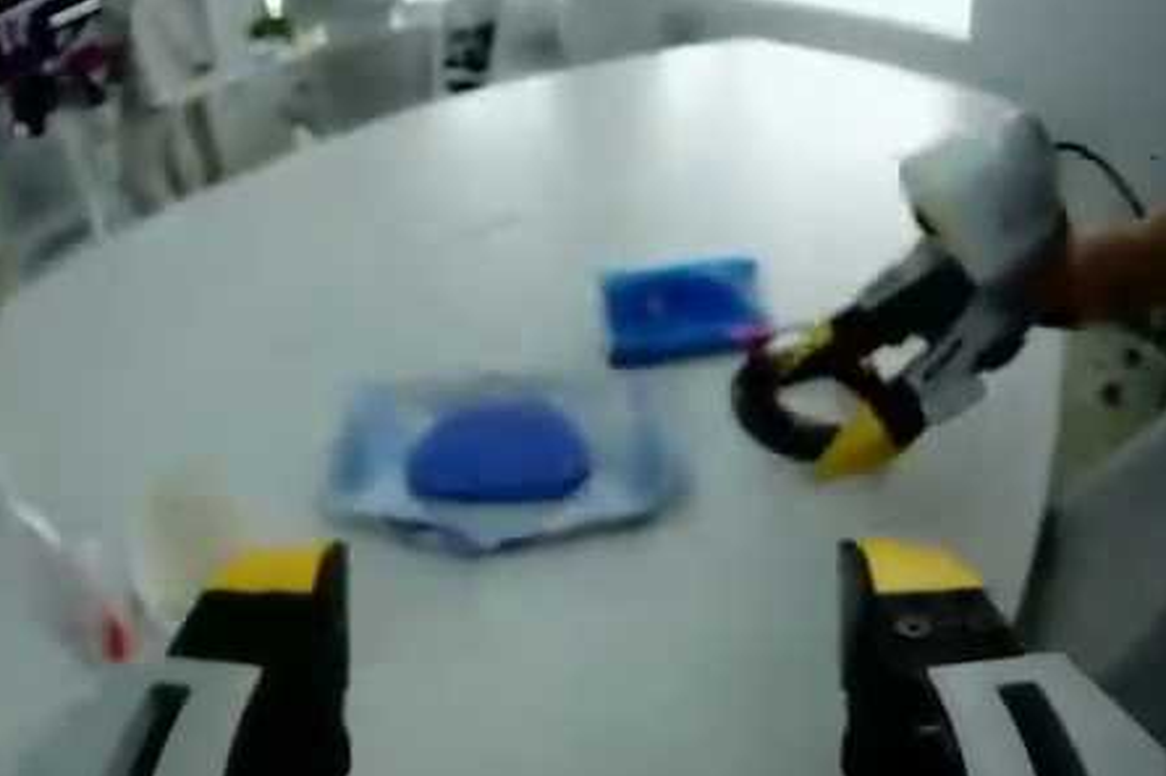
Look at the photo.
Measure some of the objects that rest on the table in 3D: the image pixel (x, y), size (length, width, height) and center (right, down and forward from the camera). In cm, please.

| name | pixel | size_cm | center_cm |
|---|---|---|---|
| blue tissue packet | [638, 470] | [20.5, 11.8, 2.4] | [-5.0, 4.2, 32.9] |

